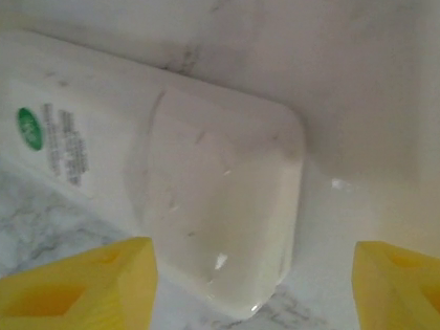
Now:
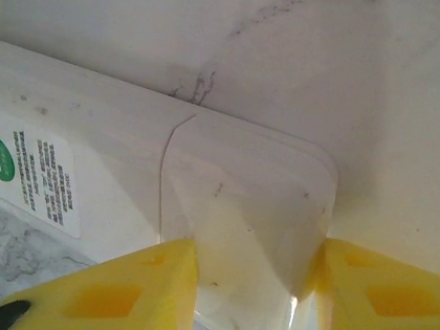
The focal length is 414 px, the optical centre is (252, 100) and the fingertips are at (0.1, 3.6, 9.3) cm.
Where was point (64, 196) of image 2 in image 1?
[80, 159]
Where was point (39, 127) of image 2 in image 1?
[61, 98]
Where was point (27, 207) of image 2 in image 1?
[53, 174]
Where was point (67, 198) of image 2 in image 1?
[83, 161]
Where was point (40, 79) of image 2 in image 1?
[58, 56]
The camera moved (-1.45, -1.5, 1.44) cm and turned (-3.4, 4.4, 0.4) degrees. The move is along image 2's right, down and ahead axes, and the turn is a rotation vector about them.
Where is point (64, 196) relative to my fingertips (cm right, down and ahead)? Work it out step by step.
Match in image 1: (80, 159)
Lens distortion: small
Without the rotation = (80, 159) rotated by (3.4, -4.4, -0.4) degrees = (43, 137)
Parallax in y = 137 − 196 = -59 px
Pixels from centre = 137 − 100 = 37 px
Depth = (focal length × move down − pixels from centre × move ahead) / parallax = (414 × (-1.5) − 37 × 1.44) / (-59) = (-621 − 53.28) / (-59) = -674.28 / (-59) = 11.4 cm
Right of the camera = (x − centre x) × depth / focal length = (64 − 252) × 11.4 / 414 = -5.2 cm
Down from the camera = (y − centre y) × depth / focal length = (196 − 100) × 11.4 / 414 = 2.6 cm
From the fingertips = (right, down, depth) − fingertips = (-5.2, 2.6, 11.4) − (0.1, 3.6, 9.3) = (-5.3, -1.0, 2.1) cm
Between the fingers? no
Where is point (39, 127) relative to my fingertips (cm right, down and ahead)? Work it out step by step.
Match in image 1: (61, 98)
Lens distortion: small
Without the rotation = (61, 98) rotated by (3.4, -4.4, -0.4) degrees = (20, 74)
Parallax in y = 74 − 127 = -53 px
Pixels from centre = 74 − 100 = -26 px
Depth = (focal length × move down − pixels from centre × move ahead) / parallax = (414 × (-1.5) − (-26) × 1.44) / (-53) = (-621 − (-37.44)) / (-53) = -583.56 / (-53) = 11.0 cm
Right of the camera = (x − centre x) × depth / focal length = (39 − 252) × 11.0 / 414 = -5.7 cm
Down from the camera = (y − centre y) × depth / focal length = (127 − 100) × 11.0 / 414 = 0.7 cm
From the fingertips = (right, down, depth) − fingertips = (-5.7, 0.7, 11.0) − (0.1, 3.6, 9.3) = (-5.8, -2.9, 1.7) cm
Between the fingers? no
